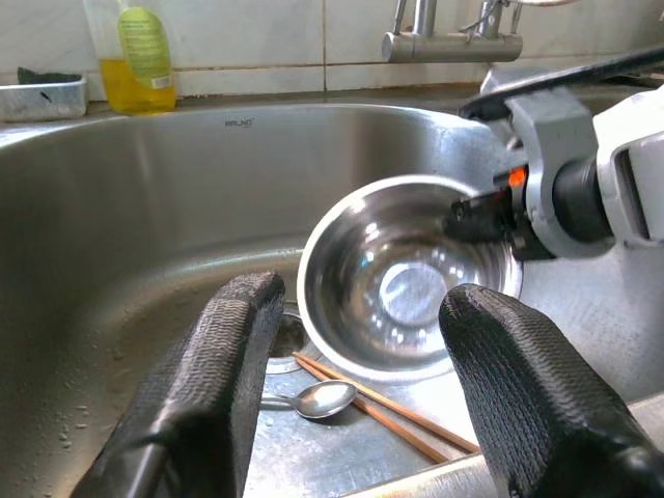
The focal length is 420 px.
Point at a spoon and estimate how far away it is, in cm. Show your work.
Location: (322, 397)
Opposite edges: (271, 410), (357, 393)
Size in pixels = sqrt((357 - 271)^2 + (410 - 393)^2) = 88 px
Actual size: about 7.5 cm
Distance from the camera = focal length * actual size / size in pixels = 420 * 7.5 / 88 = 35.8 cm
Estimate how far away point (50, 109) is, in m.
0.39
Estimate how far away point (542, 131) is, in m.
0.21
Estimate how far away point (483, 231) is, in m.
0.25
